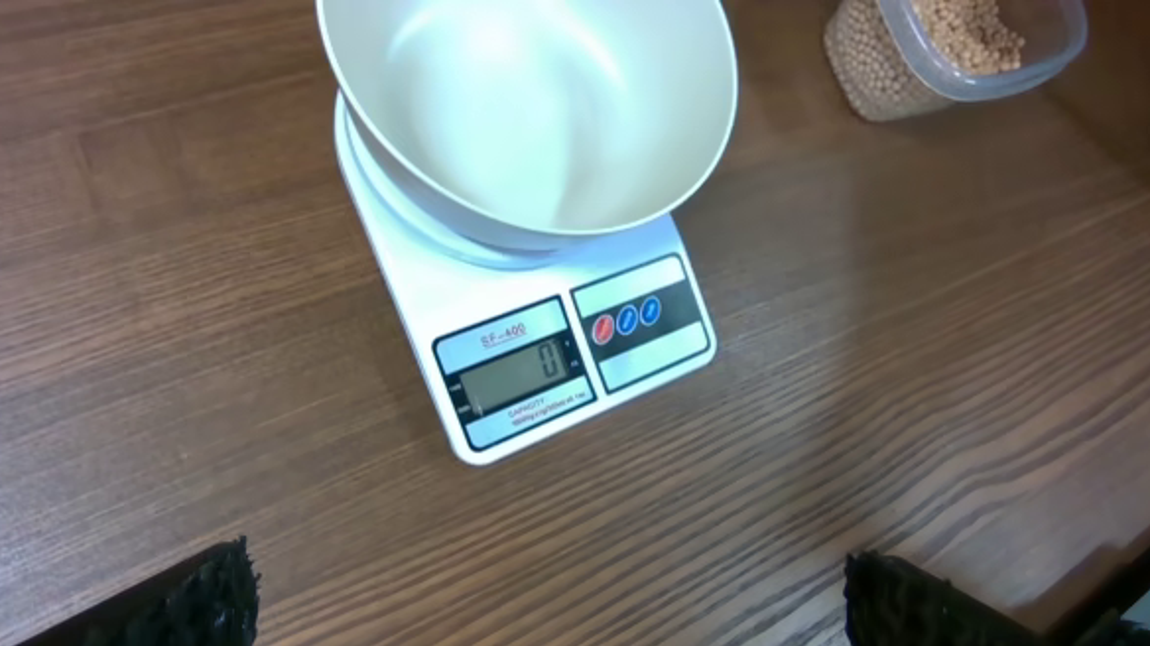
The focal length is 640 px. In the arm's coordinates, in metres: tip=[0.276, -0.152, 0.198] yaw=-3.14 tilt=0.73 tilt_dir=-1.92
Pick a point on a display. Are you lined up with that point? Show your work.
Display: pixel (511, 377)
Spot straight below the gripper: (425, 523)
Error right in the image ≈ 0.033 m
Error up in the image ≈ 0.067 m
Image right, in the arm's axes = (cos(yaw), sin(yaw)) = (cos(-3.14), sin(-3.14)) = (-1.000, -0.002)
Image up, in the arm's axes = (-sin(yaw), cos(yaw)) = (0.002, -1.000)
Move = error right * image right + error up * image up = 0.033 * (-1.000, -0.002) + 0.067 * (0.002, -1.000) = (-0.033, -0.067) m
Goal = tip + move = (0.276, -0.152) + (-0.033, -0.067) = (0.243, -0.219) m
Distance to move = sqrt((-0.033)^2 + (-0.067)^2) = 0.075 m
Lined up (within 0.02 m)? 0.075 >= 0.02, so no
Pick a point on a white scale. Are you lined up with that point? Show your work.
White scale: pixel (550, 335)
Spot straight below the gripper: (425, 523)
Error right in the image ≈ 0.052 m
Error up in the image ≈ 0.088 m
Image right, in the arm's axes = (cos(yaw), sin(yaw)) = (cos(-3.14), sin(-3.14)) = (-1.000, -0.002)
Image up, in the arm's axes = (-sin(yaw), cos(yaw)) = (0.002, -1.000)
Move = error right * image right + error up * image up = 0.052 * (-1.000, -0.002) + 0.088 * (0.002, -1.000) = (-0.052, -0.088) m
Goal = tip + move = (0.276, -0.152) + (-0.052, -0.088) = (0.224, -0.240) m
Distance to move = sqrt((-0.052)^2 + (-0.088)^2) = 0.102 m
Lined up (within 0.02 m)? 0.102 >= 0.02, so no
